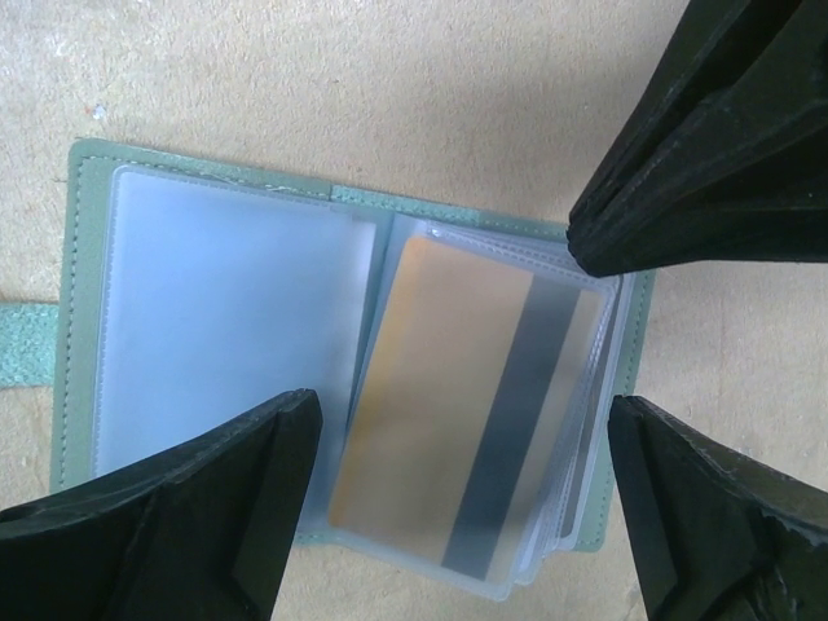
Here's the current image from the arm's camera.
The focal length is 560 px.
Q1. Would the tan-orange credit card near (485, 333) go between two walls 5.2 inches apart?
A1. yes

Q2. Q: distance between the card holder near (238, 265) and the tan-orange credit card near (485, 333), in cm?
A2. Around 6.5 centimetres, point to point.

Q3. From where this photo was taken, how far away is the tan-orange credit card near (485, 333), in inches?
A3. Close to 5.9 inches.

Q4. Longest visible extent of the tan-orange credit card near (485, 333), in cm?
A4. Roughly 8.3 centimetres.

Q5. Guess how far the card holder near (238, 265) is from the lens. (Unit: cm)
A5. It's about 14.0 centimetres away.

